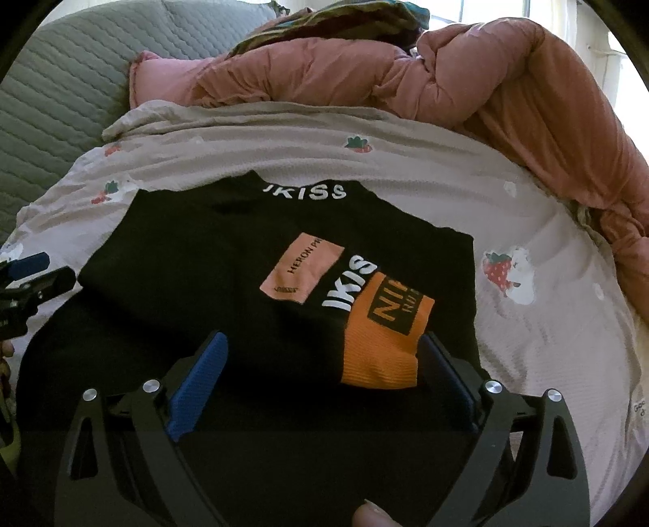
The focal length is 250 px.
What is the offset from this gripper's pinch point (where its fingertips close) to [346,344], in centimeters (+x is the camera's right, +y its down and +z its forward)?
(1.3, 1.0, 1.3)

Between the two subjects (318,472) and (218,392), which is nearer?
(318,472)

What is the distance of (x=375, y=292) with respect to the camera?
0.173 m

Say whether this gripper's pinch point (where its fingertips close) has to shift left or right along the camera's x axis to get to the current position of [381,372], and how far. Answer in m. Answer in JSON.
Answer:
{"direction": "right", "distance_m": 0.034}

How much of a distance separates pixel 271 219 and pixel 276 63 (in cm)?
40.5

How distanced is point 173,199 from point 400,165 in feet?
1.037

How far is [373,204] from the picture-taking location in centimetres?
26.4

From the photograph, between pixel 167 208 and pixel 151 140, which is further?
pixel 151 140

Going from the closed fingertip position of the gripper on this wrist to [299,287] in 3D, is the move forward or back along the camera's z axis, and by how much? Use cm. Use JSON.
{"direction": "forward", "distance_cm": 4.4}

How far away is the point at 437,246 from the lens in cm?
22.2

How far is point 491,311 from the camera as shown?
19.2 cm

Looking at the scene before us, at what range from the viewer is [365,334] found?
15.0 cm

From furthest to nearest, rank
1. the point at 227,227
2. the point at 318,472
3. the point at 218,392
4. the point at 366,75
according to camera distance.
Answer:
1. the point at 366,75
2. the point at 227,227
3. the point at 218,392
4. the point at 318,472

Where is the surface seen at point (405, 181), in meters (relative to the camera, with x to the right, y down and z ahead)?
(0.109, -0.112, 0.301)

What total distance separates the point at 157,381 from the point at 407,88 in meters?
0.532

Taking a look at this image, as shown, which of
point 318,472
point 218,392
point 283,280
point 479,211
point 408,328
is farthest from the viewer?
point 479,211

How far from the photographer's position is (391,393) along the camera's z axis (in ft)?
0.440

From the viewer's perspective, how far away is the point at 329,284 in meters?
0.177

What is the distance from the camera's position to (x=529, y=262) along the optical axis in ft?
0.758

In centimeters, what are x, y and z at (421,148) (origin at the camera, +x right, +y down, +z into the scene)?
(18.1, -21.6, 39.1)

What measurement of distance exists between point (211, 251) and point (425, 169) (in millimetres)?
319

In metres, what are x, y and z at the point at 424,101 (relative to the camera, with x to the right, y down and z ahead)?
(0.193, -0.312, 0.366)

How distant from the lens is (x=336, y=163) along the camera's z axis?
321mm

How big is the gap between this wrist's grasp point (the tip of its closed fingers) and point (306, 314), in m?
0.029

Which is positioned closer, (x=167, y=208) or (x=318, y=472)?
(x=318, y=472)

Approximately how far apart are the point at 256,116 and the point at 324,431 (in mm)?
535

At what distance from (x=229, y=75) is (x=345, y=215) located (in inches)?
17.78
